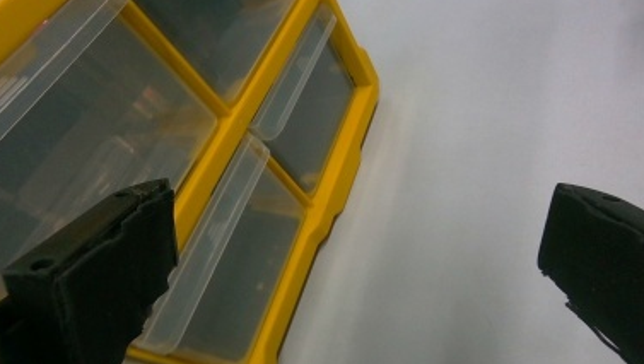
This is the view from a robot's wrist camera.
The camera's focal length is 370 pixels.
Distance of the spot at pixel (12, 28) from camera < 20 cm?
yes
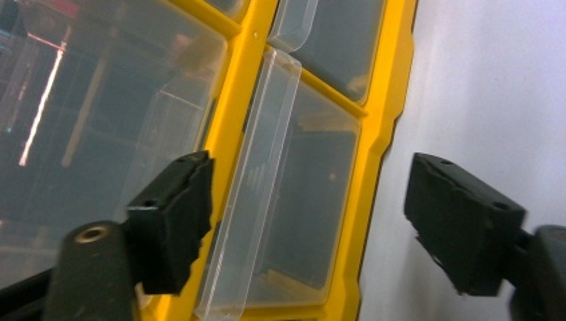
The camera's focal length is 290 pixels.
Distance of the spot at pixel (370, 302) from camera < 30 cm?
yes
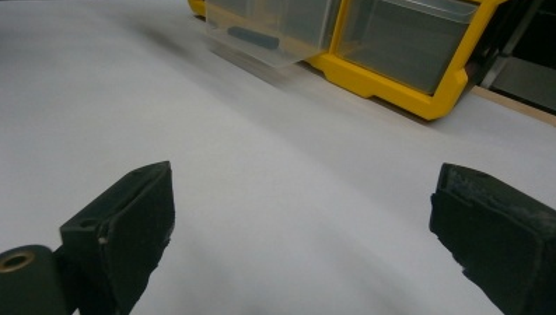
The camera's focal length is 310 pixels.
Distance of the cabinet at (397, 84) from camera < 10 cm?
no
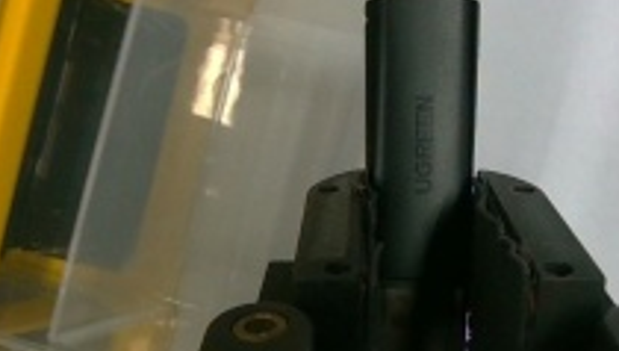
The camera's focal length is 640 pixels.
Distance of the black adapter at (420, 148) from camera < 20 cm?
yes
